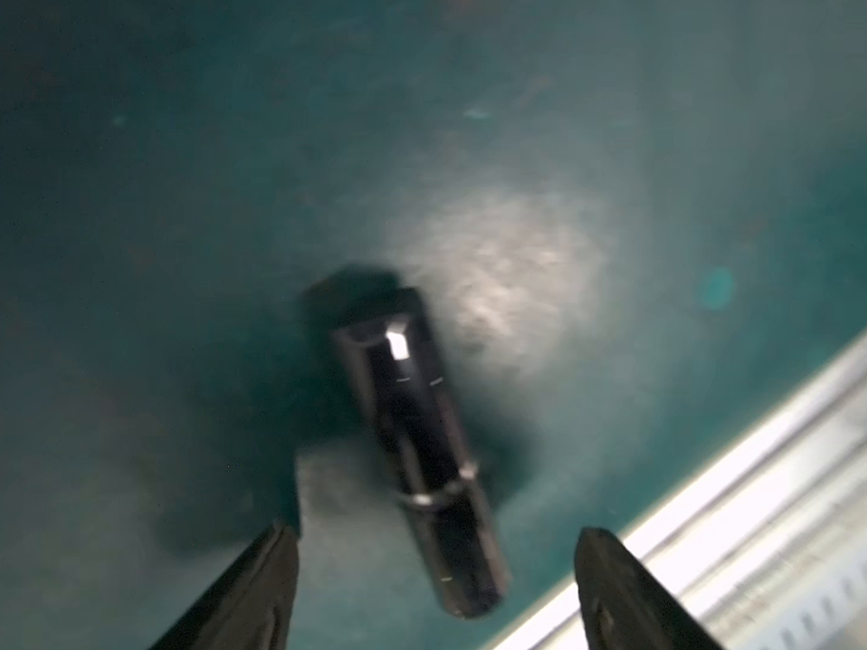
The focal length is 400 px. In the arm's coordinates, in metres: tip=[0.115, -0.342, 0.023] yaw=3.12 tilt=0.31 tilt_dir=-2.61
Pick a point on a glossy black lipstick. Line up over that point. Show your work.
Glossy black lipstick: pixel (419, 449)
Where the gripper would land: (437, 550)
Offset right in the image ≈ -0.004 m
Offset up in the image ≈ 0.027 m
Image right, in the arm's axes = (cos(yaw), sin(yaw)) = (cos(3.12), sin(3.12)) = (-1.000, 0.022)
Image up, in the arm's axes = (-sin(yaw), cos(yaw)) = (-0.022, -1.000)
Move = offset right * image right + offset up * image up = -0.004 * (-1.000, 0.022) + 0.027 * (-0.022, -1.000) = (0.003, -0.027) m
Target = tip + move = (0.115, -0.342) + (0.003, -0.027) = (0.118, -0.369) m
Length of the move = sqrt(0.003^2 + (-0.027)^2) = 0.027 m
Lined up before moving (within 0.02 m)? 0.027 >= 0.02, so no
